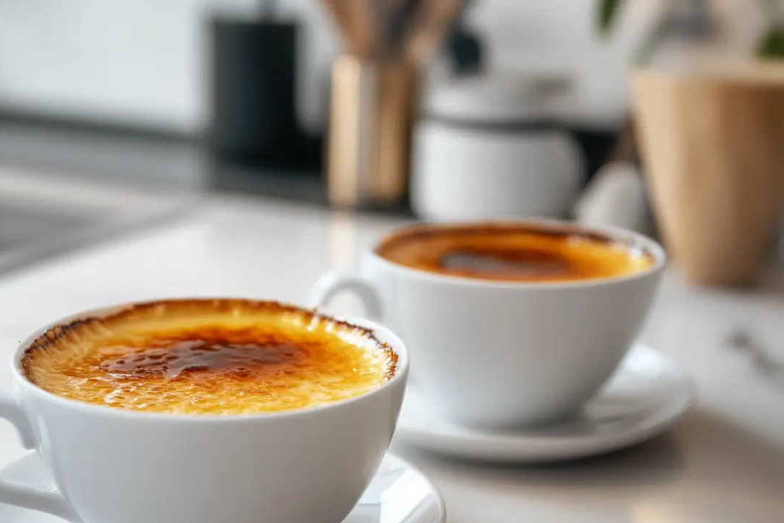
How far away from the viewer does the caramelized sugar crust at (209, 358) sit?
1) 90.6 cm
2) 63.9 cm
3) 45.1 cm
2) 63.9 cm
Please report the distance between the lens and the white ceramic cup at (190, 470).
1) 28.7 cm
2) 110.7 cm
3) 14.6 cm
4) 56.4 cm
4) 56.4 cm
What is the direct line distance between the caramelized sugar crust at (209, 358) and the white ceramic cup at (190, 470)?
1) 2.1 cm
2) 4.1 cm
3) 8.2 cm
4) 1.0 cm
3) 8.2 cm
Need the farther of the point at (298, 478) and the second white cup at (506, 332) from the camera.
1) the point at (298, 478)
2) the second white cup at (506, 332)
2) the second white cup at (506, 332)
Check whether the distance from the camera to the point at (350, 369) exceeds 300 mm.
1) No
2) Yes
2) Yes
